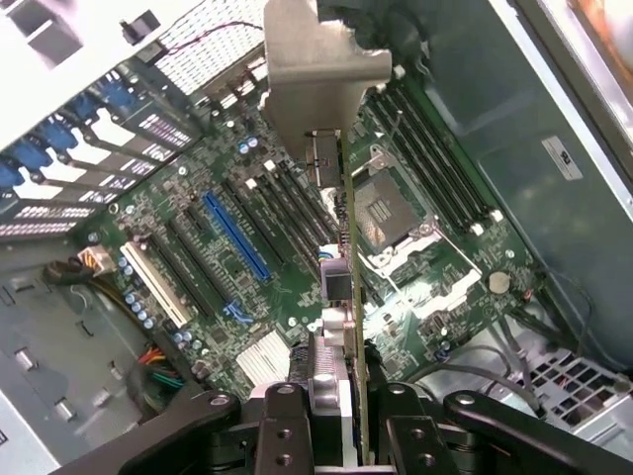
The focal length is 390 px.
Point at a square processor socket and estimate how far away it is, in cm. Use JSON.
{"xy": [386, 217], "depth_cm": 34.3}
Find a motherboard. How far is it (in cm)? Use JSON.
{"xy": [221, 242], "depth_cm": 34.4}
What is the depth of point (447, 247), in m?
0.345
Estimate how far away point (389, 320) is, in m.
0.348
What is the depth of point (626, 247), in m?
0.227
